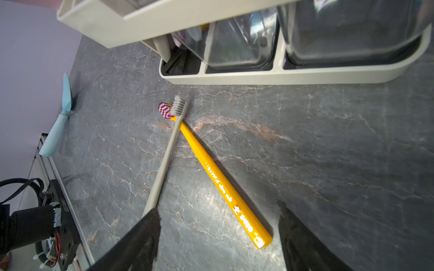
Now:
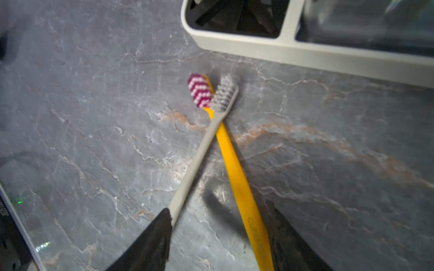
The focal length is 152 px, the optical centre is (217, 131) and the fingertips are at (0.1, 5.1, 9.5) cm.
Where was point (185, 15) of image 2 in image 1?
[160, 69]
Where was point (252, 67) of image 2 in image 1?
[197, 89]
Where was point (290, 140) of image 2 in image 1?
[216, 126]
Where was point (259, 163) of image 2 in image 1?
[202, 143]
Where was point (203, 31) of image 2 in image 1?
[169, 76]
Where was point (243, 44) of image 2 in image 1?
[187, 79]
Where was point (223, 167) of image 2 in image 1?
[185, 149]
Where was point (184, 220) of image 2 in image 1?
[166, 188]
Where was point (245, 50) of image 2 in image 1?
[189, 82]
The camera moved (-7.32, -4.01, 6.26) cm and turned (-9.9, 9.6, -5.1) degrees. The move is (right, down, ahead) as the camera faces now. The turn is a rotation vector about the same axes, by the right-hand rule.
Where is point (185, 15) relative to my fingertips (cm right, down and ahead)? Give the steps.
In image 1: (160, 69)
Lens distortion: small
Without the rotation = (160, 69) rotated by (9.9, -9.6, 5.1) degrees = (129, 21)
Shift in x = 129 - 185 = -56 px
Pixels from centre = 129 - 217 = -88 px
Depth = (focal length * move right - pixels from centre * move ahead) / shift = (152 * (-7.32) - (-88) * 6.26) / (-56) = (-1112.64 - (-550.88)) / (-56) = -561.76 / (-56) = 10.0 cm
Right of the camera ≈ -2.1 cm
Down from the camera ≈ -7.1 cm
Offset = (right, down, depth) - fingertips = (-2.1, -7.1, 10.0) - (0.1, 5.1, 9.5) = (-2.2, -12.2, 0.5) cm
Would closing now pinch that exact spot? no
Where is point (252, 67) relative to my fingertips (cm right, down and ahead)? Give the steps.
In image 1: (197, 89)
Lens distortion: small
Without the rotation = (197, 89) rotated by (9.9, -9.6, 5.1) degrees = (173, 54)
Shift in x = 173 - 252 = -79 px
Pixels from centre = 173 - 217 = -44 px
Depth = (focal length * move right - pixels from centre * move ahead) / shift = (152 * (-7.32) - (-44) * 6.26) / (-79) = (-1112.64 - (-275.44)) / (-79) = -837.2 / (-79) = 10.6 cm
Right of the camera ≈ 2.4 cm
Down from the camera ≈ -4.2 cm
Offset = (right, down, depth) - fingertips = (2.4, -4.2, 10.6) - (0.1, 5.1, 9.5) = (2.3, -9.3, 1.1) cm
Would closing now pinch that exact spot? no
